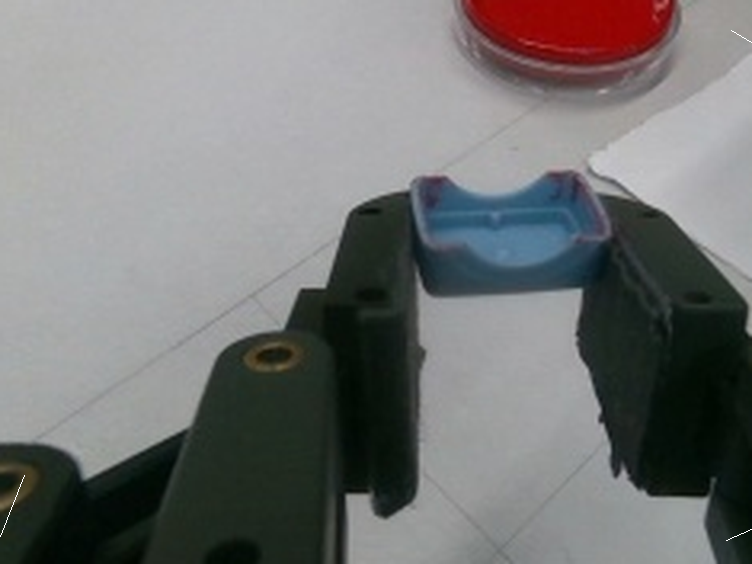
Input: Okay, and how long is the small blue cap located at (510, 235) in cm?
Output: 2
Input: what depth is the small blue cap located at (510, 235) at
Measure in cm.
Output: 9
